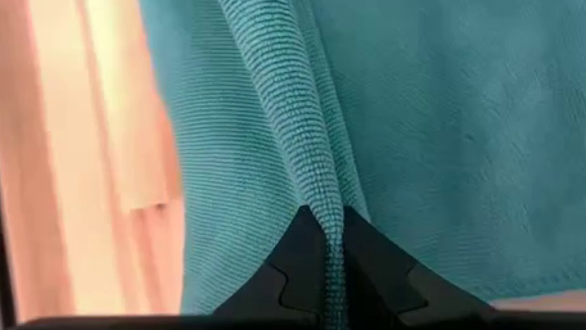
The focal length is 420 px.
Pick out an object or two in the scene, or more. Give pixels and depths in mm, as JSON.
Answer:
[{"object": "towel", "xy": [314, 176], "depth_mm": 105}]

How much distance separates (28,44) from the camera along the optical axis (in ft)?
0.71

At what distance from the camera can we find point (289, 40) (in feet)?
0.36

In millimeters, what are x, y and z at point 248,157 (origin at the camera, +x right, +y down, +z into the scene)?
(-14, -2, 132)

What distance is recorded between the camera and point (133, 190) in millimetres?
181

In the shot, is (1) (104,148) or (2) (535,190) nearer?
(2) (535,190)

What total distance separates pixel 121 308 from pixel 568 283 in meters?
0.17

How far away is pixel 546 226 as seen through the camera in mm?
113

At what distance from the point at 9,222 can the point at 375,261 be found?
232 millimetres

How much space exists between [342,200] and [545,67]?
0.07m

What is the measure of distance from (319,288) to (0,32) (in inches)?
9.96

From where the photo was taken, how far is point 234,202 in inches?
5.24

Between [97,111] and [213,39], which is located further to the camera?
[97,111]

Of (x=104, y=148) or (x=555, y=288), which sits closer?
(x=555, y=288)

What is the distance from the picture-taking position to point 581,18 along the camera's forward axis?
4.22 inches

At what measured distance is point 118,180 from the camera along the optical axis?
185mm

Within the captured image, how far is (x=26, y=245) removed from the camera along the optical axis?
0.22 m

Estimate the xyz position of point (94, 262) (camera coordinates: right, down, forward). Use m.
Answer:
(-0.093, 0.046, 0.195)
